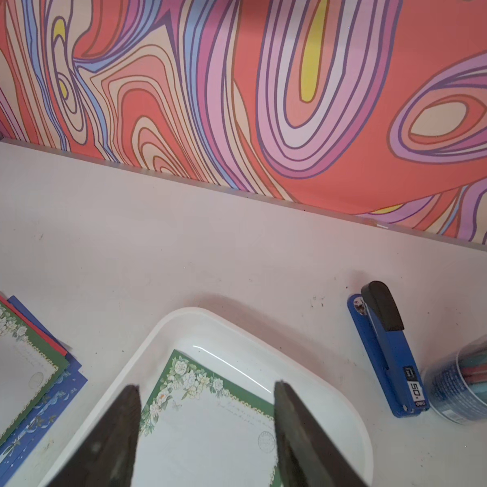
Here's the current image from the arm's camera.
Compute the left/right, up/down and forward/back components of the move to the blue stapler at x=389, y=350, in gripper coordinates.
23.0 centimetres right / 18.2 centimetres down / 19.5 centimetres forward.
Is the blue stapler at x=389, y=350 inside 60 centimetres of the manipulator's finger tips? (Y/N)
Y.
